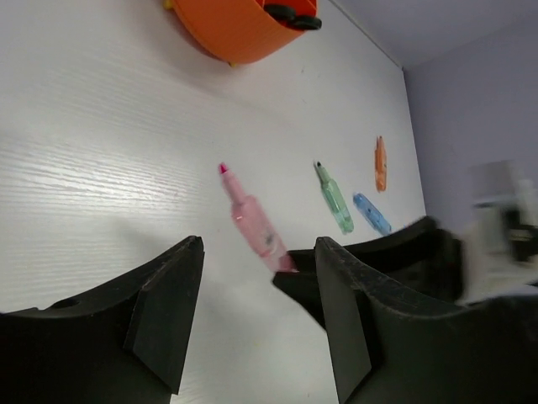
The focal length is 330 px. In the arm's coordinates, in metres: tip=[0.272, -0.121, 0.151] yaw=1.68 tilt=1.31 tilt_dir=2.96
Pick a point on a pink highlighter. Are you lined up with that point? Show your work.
Pink highlighter: pixel (249, 218)
Going straight down, the gripper lands at: (123, 269)
Gap right in the image ≈ 0.051 m
Gap up in the image ≈ 0.033 m
Image right, in the arm's axes = (cos(yaw), sin(yaw)) = (cos(1.68), sin(1.68)) = (-0.109, 0.994)
Image up, in the arm's axes = (-sin(yaw), cos(yaw)) = (-0.994, -0.109)
Move = gap right × image right + gap up × image up = 0.051 × (-0.109, 0.994) + 0.033 × (-0.994, -0.109) = (-0.038, 0.047) m
Goal = tip + move = (0.272, -0.121) + (-0.038, 0.047) = (0.234, -0.074) m
Length of the move = √((-0.038)² + 0.047²) = 0.060 m
Lined up (within 0.02 m)? 0.060 ≥ 0.02, so no
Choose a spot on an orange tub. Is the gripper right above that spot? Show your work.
Orange tub: pixel (236, 31)
Going straight down, the gripper lands at: (123, 269)
Gap right in the image ≈ 0.052 m
Gap up in the image ≈ 0.217 m
Image right, in the arm's axes = (cos(yaw), sin(yaw)) = (cos(1.68), sin(1.68)) = (-0.109, 0.994)
Image up, in the arm's axes = (-sin(yaw), cos(yaw)) = (-0.994, -0.109)
Move = gap right × image right + gap up × image up = 0.052 × (-0.109, 0.994) + 0.217 × (-0.994, -0.109) = (-0.221, 0.028) m
Goal = tip + move = (0.272, -0.121) + (-0.221, 0.028) = (0.051, -0.093) m
Length of the move = √((-0.221)² + 0.028²) = 0.223 m
Lined up (within 0.02 m)? 0.223 ≥ 0.02, so no
